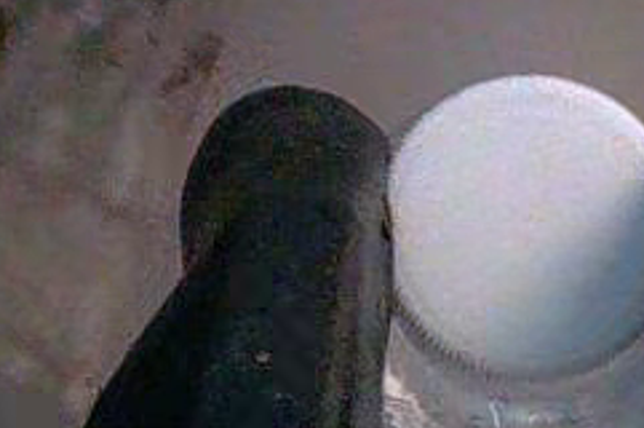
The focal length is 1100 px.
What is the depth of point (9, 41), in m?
0.702
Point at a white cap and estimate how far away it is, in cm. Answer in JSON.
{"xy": [530, 185], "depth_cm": 9.8}
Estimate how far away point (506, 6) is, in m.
0.639
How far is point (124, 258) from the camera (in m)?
0.711
